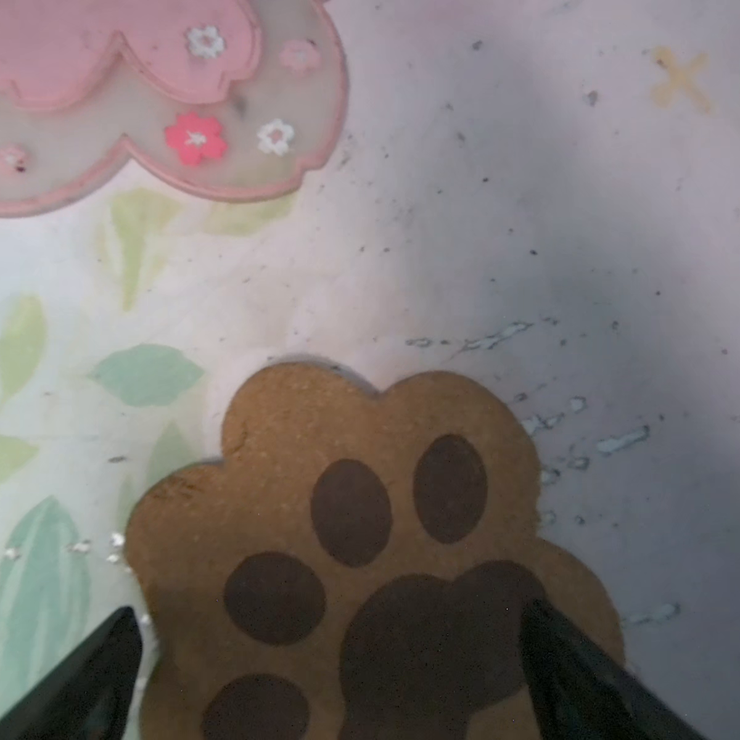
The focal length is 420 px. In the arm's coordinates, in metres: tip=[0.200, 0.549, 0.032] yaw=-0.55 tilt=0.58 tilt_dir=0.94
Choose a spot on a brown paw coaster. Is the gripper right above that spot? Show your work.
Brown paw coaster: pixel (342, 561)
Spot straight below the gripper: (318, 604)
Offset right in the picture ≈ 0.007 m
Offset up in the picture ≈ 0.010 m
Picture right, in the arm's axes = (cos(yaw), sin(yaw)) = (cos(-0.55), sin(-0.55)) = (0.853, -0.523)
Picture up, in the arm's axes = (-sin(yaw), cos(yaw)) = (0.523, 0.853)
Move = offset right × picture right + offset up × picture up = 0.007 × (0.853, -0.523) + 0.010 × (0.523, 0.853) = (0.011, 0.005) m
Target = tip + move = (0.200, 0.549) + (0.011, 0.005) = (0.211, 0.554) m
Length of the move = √(0.011² + 0.005²) = 0.012 m
Lined up (within 0.02 m)? 0.012 < 0.02, so yes
